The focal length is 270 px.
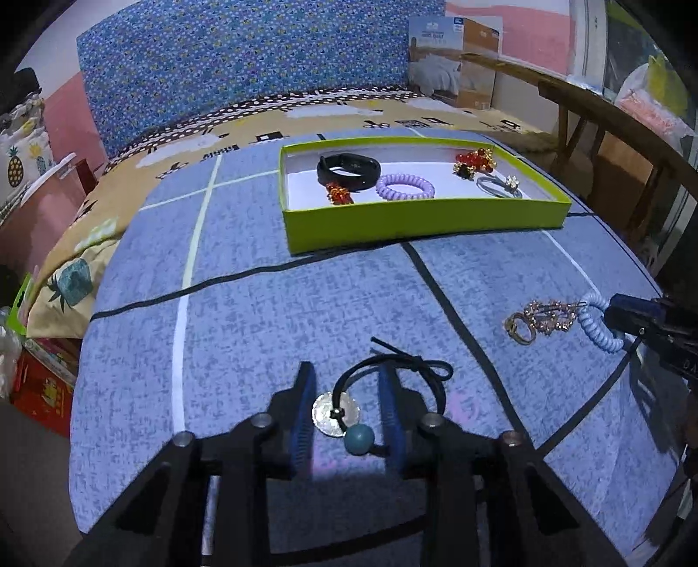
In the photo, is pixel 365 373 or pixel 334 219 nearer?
pixel 365 373

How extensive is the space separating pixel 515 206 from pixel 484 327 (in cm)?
11.8

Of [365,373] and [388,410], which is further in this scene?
[365,373]

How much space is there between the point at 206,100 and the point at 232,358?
1.369 meters

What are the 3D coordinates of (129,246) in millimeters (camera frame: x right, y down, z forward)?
(-217, -53, 201)

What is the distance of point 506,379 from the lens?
11.8 cm

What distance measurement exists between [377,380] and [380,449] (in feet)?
0.109

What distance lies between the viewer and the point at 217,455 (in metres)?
0.063

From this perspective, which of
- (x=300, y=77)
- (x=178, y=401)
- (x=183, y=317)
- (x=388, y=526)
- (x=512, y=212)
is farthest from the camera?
(x=300, y=77)

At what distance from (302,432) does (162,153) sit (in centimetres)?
96.9

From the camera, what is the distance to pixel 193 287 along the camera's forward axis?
0.535ft

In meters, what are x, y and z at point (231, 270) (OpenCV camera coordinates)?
(-0.079, -0.020, 0.173)

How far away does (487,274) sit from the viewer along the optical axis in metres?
0.166

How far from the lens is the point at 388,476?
0.306 feet

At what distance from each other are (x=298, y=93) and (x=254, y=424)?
4.791ft

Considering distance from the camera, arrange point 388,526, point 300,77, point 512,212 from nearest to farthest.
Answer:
point 388,526 → point 512,212 → point 300,77

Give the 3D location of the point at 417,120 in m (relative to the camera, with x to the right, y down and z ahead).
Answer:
(0.230, -0.570, 0.694)

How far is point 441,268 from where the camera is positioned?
0.170 metres

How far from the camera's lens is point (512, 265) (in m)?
0.172

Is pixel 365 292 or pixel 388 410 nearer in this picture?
pixel 388 410

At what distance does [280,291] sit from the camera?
0.524 feet

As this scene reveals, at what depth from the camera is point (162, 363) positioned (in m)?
0.125

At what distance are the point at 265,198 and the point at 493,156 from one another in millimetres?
299
